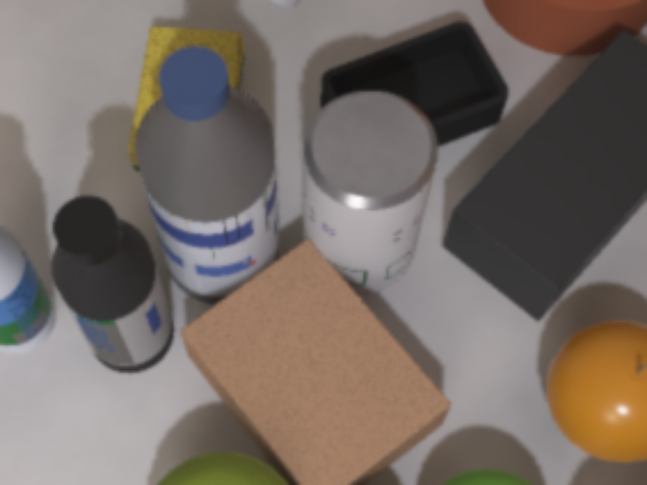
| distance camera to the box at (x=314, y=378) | 575 mm |
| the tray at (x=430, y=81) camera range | 699 mm |
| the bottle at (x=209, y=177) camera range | 506 mm |
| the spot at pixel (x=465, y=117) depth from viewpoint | 662 mm |
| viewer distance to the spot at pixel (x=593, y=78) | 644 mm |
